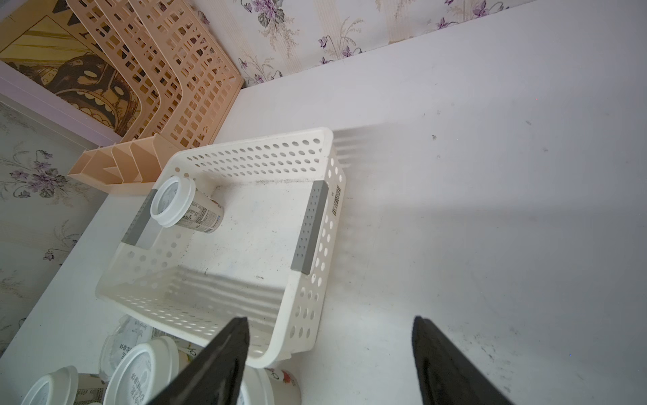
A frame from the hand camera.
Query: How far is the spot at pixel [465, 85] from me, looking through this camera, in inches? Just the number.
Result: 11.9
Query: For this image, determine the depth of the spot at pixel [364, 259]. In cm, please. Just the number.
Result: 25.0
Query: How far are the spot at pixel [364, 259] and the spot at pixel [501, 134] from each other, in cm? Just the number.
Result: 20.0
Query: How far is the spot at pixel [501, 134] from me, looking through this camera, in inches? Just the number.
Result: 9.9
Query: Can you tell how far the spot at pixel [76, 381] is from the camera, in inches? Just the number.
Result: 9.7
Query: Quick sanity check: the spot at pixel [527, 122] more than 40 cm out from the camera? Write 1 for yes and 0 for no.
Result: 0
